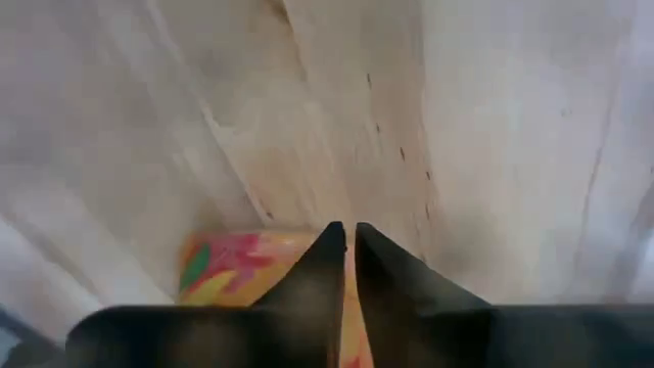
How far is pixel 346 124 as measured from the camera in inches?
6.22

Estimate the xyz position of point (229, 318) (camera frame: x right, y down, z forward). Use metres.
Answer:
(-0.011, 0.015, 0.038)

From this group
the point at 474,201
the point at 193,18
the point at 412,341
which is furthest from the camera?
the point at 474,201

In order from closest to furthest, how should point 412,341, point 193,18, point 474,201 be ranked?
point 412,341
point 193,18
point 474,201

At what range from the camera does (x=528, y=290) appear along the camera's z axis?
0.23 meters

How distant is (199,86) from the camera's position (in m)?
0.15

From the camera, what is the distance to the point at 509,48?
14.1 cm

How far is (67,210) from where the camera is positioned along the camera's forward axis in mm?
174

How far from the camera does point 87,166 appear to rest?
161mm

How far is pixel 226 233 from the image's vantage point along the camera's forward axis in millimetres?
193

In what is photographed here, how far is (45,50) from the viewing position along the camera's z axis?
13.2 centimetres

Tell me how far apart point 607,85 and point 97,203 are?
257 millimetres

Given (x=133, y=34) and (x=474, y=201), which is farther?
(x=474, y=201)

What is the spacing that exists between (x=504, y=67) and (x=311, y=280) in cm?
13.2

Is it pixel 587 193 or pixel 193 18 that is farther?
pixel 587 193

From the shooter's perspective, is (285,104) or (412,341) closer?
(412,341)

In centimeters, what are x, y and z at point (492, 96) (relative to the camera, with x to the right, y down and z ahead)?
(7.7, -3.9, 15.3)

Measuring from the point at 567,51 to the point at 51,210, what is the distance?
26.1cm

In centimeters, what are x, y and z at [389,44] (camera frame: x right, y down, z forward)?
(2.7, -5.7, 13.8)

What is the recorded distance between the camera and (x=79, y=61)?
0.447 ft

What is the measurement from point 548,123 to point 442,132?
0.05 meters

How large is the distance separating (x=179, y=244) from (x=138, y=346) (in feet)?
0.56

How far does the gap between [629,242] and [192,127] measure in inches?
10.76
